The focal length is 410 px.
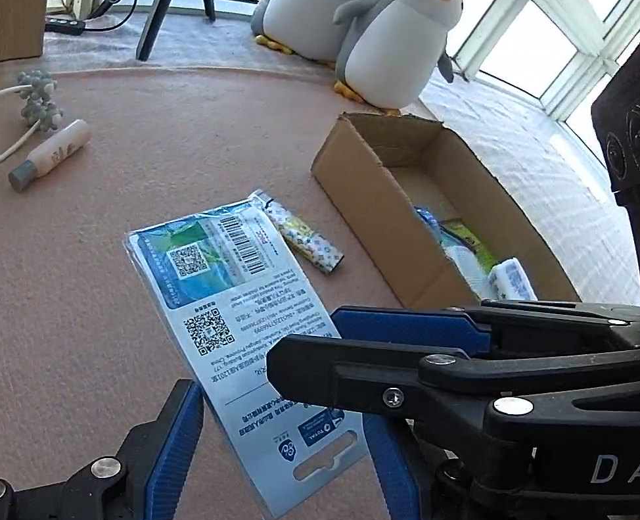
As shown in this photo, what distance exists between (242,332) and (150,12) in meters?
0.400

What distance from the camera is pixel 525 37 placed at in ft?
3.316

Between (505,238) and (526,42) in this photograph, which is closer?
(505,238)

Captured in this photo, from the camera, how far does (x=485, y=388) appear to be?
0.073 meters

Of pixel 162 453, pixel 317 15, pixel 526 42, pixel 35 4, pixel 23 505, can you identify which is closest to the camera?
pixel 23 505

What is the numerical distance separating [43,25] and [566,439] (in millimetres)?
479

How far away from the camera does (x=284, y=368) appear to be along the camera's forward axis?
10.8cm

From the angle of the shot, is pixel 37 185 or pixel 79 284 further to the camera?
pixel 37 185

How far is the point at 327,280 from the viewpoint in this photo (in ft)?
0.947

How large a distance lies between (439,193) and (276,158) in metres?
0.190

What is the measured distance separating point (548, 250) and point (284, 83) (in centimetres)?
34.8

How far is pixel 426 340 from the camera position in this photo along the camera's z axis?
5.24 inches

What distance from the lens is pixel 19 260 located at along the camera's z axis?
0.623 feet

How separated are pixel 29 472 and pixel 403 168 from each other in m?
0.423

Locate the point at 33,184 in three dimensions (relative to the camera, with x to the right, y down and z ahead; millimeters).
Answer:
(-195, -55, 223)

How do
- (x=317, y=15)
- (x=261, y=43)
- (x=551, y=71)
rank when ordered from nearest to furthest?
(x=317, y=15) < (x=261, y=43) < (x=551, y=71)

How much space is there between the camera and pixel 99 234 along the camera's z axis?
22.7cm

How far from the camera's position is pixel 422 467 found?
7.7 cm

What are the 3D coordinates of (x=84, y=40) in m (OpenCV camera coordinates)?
(-0.258, -0.255, 0.352)

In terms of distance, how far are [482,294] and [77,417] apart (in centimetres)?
28.8

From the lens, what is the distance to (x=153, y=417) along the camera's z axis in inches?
7.05

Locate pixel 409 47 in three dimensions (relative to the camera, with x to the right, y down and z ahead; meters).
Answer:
(0.114, -0.260, 0.440)

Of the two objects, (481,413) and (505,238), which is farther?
(505,238)
